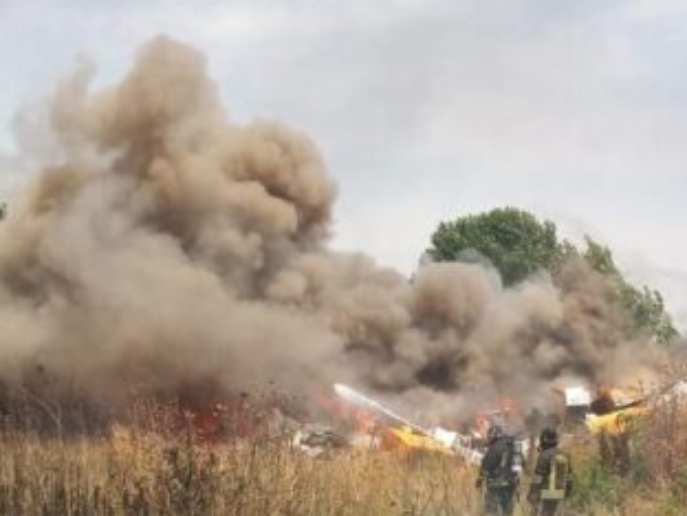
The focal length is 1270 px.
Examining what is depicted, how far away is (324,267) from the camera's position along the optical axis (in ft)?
71.5

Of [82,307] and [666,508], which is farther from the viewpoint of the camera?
[82,307]

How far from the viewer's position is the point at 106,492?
6887 mm

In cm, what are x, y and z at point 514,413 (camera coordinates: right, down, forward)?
(299, 272, 2216)

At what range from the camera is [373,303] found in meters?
22.4

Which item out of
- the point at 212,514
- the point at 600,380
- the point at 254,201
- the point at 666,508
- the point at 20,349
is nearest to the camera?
the point at 212,514

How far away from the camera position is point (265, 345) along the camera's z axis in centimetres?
1926

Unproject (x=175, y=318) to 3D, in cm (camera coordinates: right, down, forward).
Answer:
(-243, 88, 1831)

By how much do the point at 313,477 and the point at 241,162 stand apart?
1315cm

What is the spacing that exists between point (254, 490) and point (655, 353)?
65.9 feet

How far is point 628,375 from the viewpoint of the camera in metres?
25.3

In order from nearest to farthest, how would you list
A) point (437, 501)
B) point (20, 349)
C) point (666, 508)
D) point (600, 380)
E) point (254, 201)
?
point (437, 501) < point (666, 508) < point (20, 349) < point (254, 201) < point (600, 380)

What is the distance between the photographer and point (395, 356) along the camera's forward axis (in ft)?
73.7

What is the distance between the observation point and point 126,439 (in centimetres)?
799

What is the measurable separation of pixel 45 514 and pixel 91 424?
2.28 meters

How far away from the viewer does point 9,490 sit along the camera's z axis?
22.8 ft

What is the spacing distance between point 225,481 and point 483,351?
1708cm

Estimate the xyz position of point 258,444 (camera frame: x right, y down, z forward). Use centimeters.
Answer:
(-52, 114, 776)

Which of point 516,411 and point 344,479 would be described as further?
point 516,411

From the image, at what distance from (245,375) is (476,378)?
617cm

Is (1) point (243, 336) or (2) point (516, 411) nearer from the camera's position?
(1) point (243, 336)

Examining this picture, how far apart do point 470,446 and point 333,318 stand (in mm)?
3788

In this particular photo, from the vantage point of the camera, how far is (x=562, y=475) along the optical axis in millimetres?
14903
